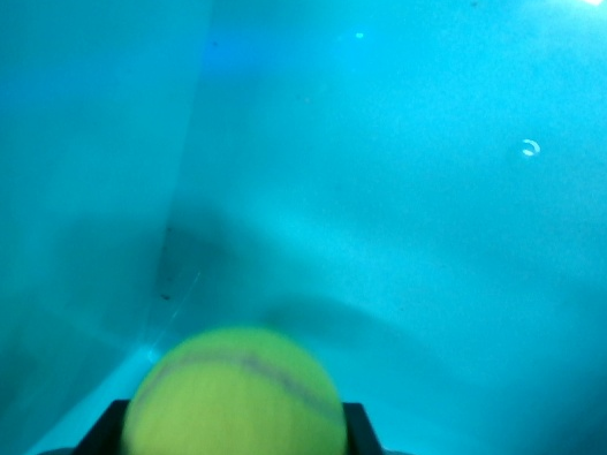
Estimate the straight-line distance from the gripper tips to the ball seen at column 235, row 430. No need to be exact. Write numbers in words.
three centimetres
